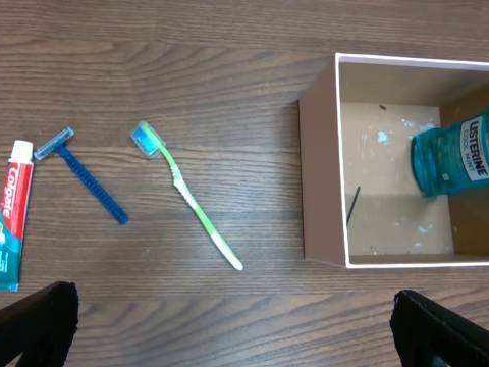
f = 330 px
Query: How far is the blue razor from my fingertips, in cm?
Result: 30.6
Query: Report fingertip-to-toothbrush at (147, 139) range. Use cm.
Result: 28.1
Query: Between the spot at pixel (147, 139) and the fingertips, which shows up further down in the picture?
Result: the fingertips
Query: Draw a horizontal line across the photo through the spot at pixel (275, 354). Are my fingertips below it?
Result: no
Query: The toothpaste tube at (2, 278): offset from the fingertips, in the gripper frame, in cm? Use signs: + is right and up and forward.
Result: [-22.0, -14.6, 17.0]
